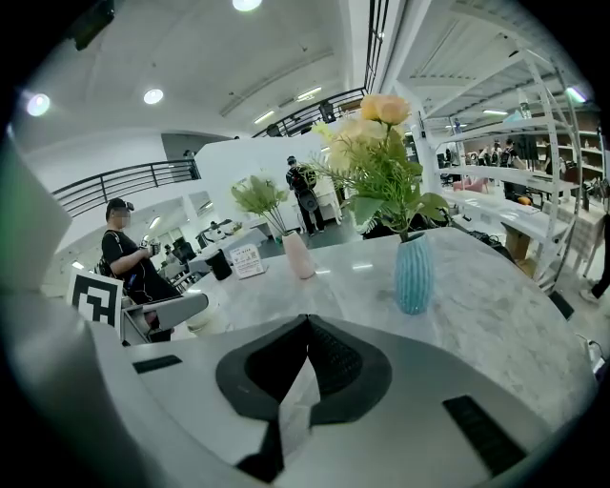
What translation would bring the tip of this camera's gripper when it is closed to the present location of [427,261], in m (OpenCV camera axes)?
(0.148, -0.034, 0.036)

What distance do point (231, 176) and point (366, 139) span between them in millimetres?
4456

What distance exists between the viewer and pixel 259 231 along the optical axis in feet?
5.63

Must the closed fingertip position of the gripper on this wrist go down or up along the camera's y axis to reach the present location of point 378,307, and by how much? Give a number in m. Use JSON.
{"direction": "down", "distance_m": 0.052}

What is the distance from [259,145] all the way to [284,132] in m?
1.69

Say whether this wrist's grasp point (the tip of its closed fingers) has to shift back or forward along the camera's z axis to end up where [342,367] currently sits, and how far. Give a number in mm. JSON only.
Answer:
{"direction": "back", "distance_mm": 43}

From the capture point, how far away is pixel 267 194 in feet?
1.04

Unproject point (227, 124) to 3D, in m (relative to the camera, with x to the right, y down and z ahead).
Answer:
(-3.272, -4.881, 4.288)

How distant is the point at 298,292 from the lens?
1.111 ft

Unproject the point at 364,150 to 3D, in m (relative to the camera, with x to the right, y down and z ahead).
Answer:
(0.058, -0.100, 0.128)

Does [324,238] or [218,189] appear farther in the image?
[218,189]

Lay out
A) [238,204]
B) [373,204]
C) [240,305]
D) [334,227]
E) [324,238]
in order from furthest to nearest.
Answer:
[334,227] → [324,238] → [240,305] → [238,204] → [373,204]

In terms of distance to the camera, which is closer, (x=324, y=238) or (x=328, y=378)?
(x=328, y=378)

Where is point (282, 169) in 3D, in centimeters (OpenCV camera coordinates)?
(-65.0, -189.8, 327.9)

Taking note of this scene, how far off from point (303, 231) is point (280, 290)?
3156mm

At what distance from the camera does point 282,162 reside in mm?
3236

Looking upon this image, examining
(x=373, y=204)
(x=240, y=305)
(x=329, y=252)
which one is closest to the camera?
(x=373, y=204)

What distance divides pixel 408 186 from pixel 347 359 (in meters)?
0.17

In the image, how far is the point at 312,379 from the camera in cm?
14.9

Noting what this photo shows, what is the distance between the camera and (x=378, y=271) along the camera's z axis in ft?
1.00

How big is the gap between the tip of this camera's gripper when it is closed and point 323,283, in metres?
0.24

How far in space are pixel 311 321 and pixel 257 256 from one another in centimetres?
44.0

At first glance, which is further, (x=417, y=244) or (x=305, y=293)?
(x=305, y=293)

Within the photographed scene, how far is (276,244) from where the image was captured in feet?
11.42

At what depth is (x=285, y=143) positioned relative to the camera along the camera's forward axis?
311.8 centimetres

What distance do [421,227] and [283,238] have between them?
2.15 m

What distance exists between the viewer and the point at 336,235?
2.61 meters
